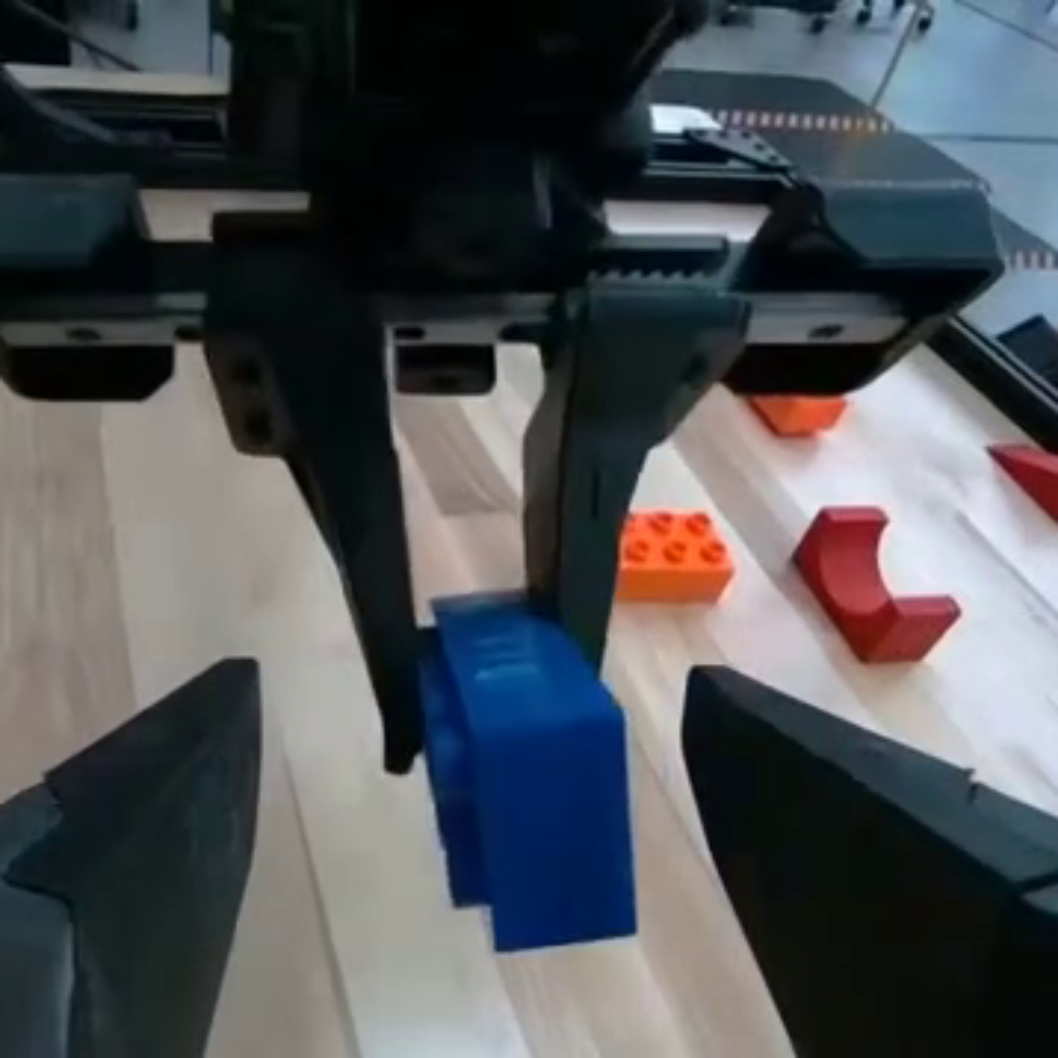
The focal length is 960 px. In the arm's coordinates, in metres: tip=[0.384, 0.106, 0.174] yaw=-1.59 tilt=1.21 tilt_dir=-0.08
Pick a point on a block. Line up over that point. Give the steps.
Block: pixel (533, 775)
Where the gripper would land: (459, 784)
Error right in the image ~ 0.010 m
Error up in the image ~ 0.001 m
Image right, in the arm's axes = (cos(yaw), sin(yaw)) = (cos(-1.59), sin(-1.59)) = (-0.019, -1.000)
Image up, in the arm's axes = (-sin(yaw), cos(yaw)) = (1.000, -0.019)
Move = error right * image right + error up * image up = 0.010 * (-0.019, -1.000) + 0.001 * (1.000, -0.019) = (0.001, -0.010) m
Target = tip + move = (0.384, 0.106) + (0.001, -0.010) = (0.385, 0.096) m
Distance to move = sqrt(0.001**2 + (-0.010)**2) = 0.010 m
Already lined up (within 0.02 m)? 0.010 < 0.02, so yes
